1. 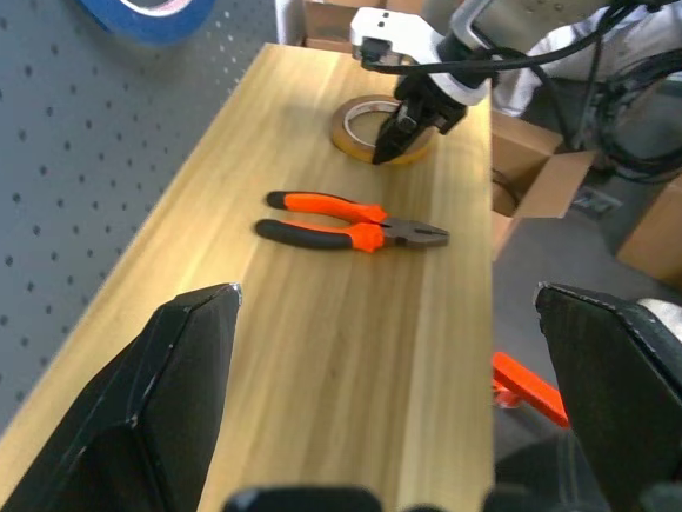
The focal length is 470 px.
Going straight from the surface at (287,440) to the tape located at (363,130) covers 31.1 cm.
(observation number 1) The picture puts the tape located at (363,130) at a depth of 47.0 cm.
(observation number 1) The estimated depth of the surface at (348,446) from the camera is 27.7 cm.
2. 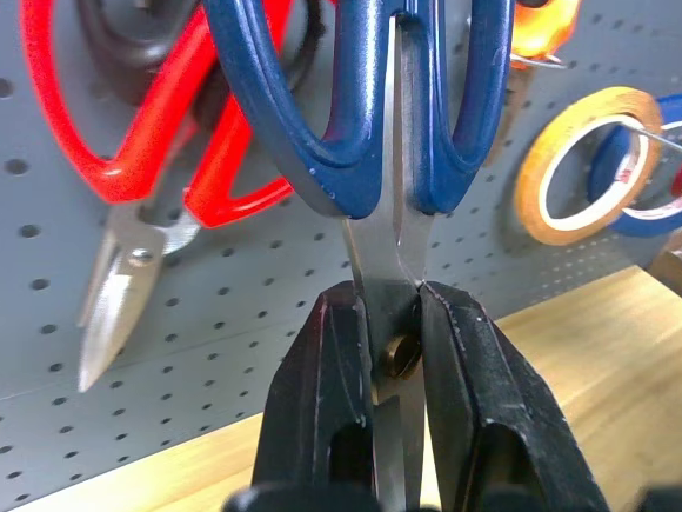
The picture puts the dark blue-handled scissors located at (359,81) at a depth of 8.2 cm.
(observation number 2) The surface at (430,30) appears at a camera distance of 8.9 cm.
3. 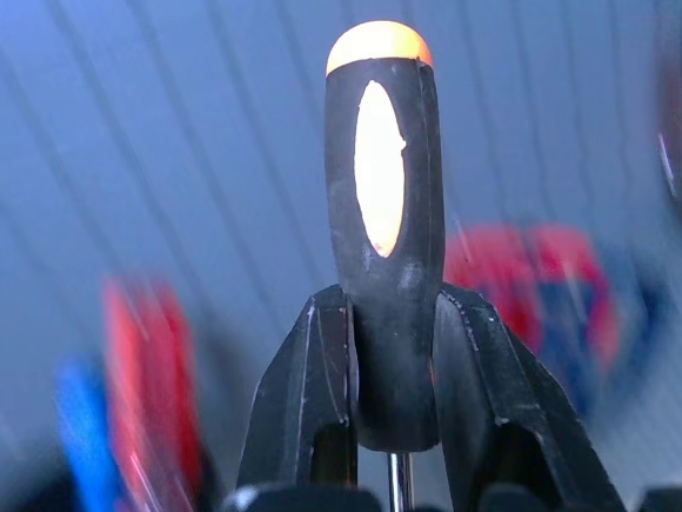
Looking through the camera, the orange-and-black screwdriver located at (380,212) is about 8.7 cm away.
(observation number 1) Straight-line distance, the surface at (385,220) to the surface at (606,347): 30.7 cm.
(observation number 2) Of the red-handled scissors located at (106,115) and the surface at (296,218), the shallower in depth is the red-handled scissors located at (106,115).
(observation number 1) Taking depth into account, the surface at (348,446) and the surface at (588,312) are 22.4 cm apart.
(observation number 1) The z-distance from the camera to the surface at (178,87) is 39.1 cm.
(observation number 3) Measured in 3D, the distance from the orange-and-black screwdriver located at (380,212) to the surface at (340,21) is 15.2 cm.
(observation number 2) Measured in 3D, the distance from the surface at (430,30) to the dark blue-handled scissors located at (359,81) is 2.1 cm.
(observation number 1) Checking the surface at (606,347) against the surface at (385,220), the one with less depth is the surface at (606,347).
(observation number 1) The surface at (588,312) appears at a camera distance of 8.3 cm.
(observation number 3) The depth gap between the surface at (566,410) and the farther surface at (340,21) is 13.9 cm.
